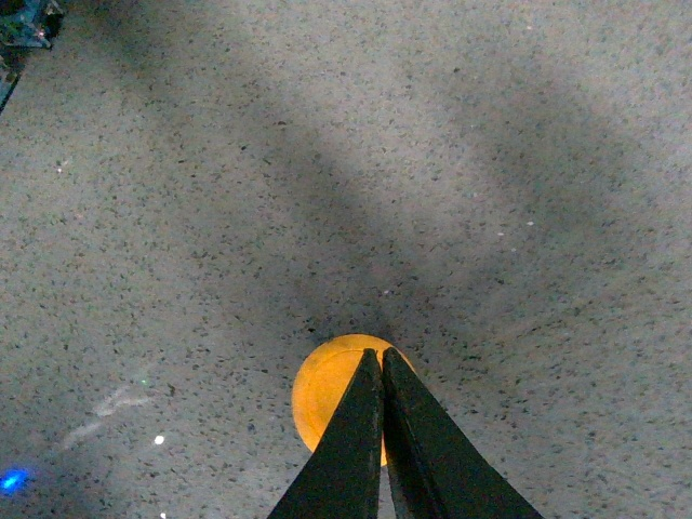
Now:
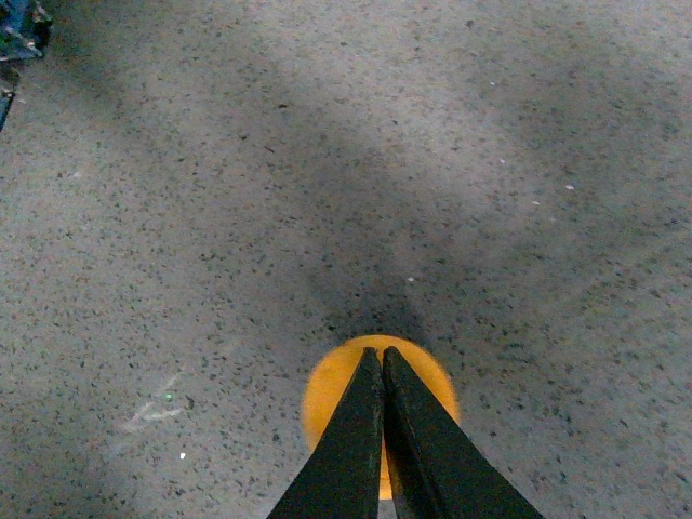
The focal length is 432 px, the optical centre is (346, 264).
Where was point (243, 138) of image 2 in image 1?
[243, 148]
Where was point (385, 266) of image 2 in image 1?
[364, 278]
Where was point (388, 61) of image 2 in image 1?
[382, 94]
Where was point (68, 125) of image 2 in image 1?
[71, 116]
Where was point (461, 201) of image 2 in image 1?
[436, 226]
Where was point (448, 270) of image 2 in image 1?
[420, 286]
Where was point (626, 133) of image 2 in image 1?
[581, 182]
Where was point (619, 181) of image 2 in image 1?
[571, 222]
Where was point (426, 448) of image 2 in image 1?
on the gripper
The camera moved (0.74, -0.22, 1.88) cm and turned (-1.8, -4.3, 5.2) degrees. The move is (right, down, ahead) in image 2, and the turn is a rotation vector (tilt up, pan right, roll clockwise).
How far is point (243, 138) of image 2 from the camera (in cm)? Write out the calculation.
In image 1: (243, 148)
Lens distortion: small
Without the rotation = (243, 148) rotated by (1.8, 4.3, -5.2) degrees = (265, 144)
Disparity in x = 265 − 243 = 22 px
Pixels from centre = 265 − 346 = -81 px
Depth = (focal length × move right − pixels from centre × move ahead) / disparity = (432 × 0.74 − (-81) × 1.88) / 22 = (319.68 − (-152.28)) / 22 = 471.96 / 22 = 21.5 cm
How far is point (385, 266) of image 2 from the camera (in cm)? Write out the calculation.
In image 1: (364, 278)
Lens distortion: small
Without the rotation = (364, 278) rotated by (1.8, 4.3, -5.2) degrees = (397, 261)
Disparity in x = 397 − 385 = 12 px
Pixels from centre = 397 − 346 = 51 px
Depth = (focal length × move right − pixels from centre × move ahead) / disparity = (432 × 0.74 − 51 × 1.88) / 12 = (319.68 − 95.88) / 12 = 223.8 / 12 = 18.7 cm
